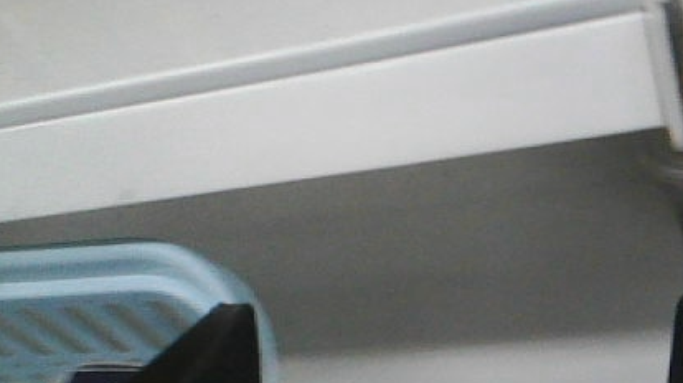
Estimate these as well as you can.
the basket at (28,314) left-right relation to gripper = Left.
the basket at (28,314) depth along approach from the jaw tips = 16 cm.
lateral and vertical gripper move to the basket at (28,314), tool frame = Left 15 cm and down 9 cm.
